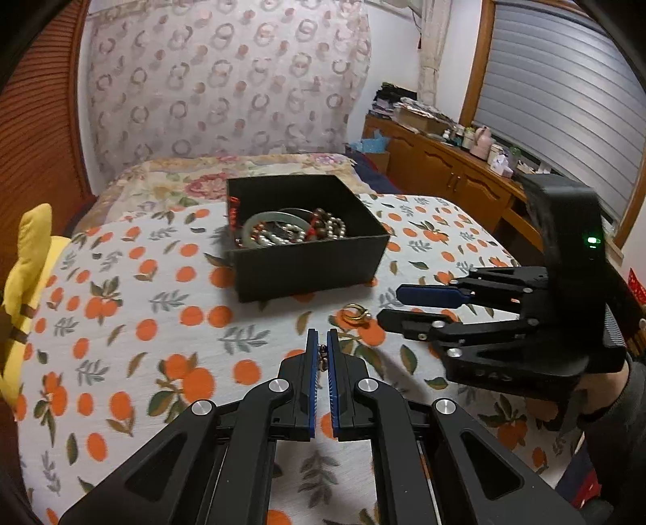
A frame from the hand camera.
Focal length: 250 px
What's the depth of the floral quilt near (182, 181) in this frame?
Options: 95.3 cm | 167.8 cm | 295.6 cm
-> 95.3 cm
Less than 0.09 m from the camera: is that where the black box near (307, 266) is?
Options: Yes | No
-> No
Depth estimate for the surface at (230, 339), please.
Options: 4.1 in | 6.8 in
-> 6.8 in
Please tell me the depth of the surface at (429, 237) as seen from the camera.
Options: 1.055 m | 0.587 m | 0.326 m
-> 0.326 m
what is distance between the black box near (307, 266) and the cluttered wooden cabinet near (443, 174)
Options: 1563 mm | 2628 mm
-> 1563 mm
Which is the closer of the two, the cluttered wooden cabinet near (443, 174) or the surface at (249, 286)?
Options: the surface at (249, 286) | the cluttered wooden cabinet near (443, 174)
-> the surface at (249, 286)
